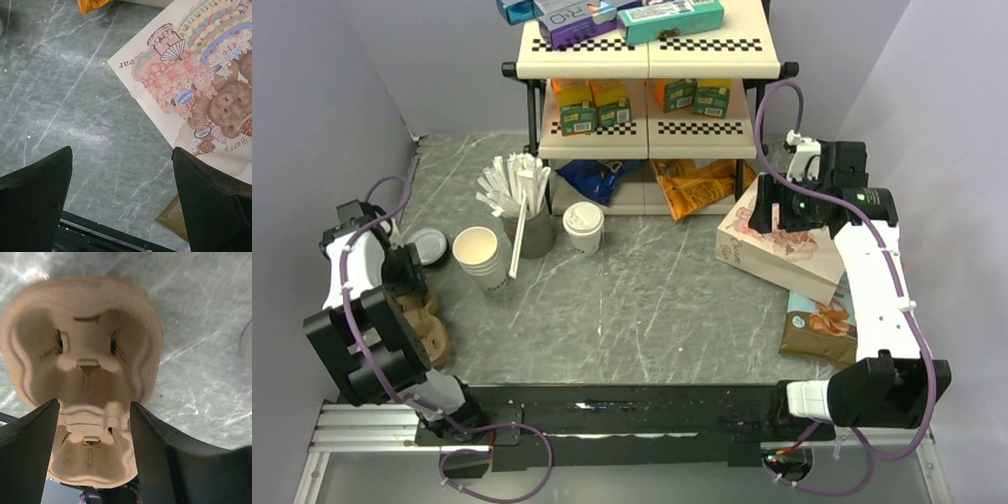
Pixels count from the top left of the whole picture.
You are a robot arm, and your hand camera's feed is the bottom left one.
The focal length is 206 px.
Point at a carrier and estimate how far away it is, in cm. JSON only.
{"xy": [81, 352], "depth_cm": 18.0}
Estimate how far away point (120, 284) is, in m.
0.113
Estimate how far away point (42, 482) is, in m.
0.115
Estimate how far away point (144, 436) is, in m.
0.099
